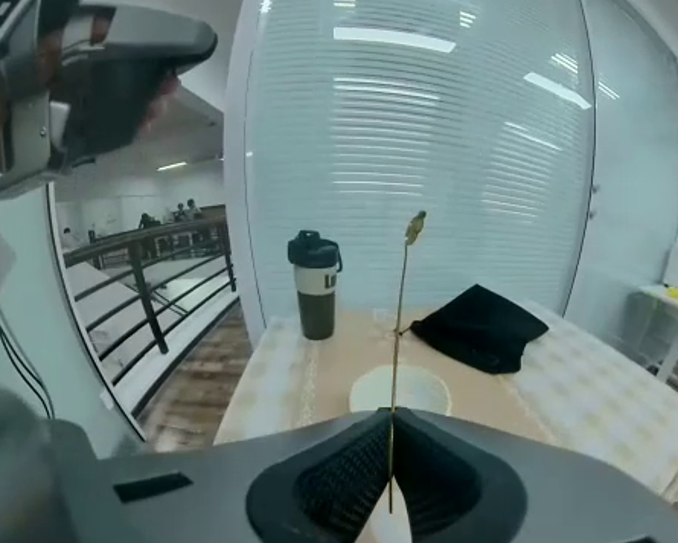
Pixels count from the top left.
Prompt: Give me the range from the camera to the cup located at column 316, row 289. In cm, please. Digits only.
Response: 42.2

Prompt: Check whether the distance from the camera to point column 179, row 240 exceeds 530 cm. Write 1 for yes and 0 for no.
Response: 0

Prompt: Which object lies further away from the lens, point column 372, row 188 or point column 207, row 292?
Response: point column 207, row 292

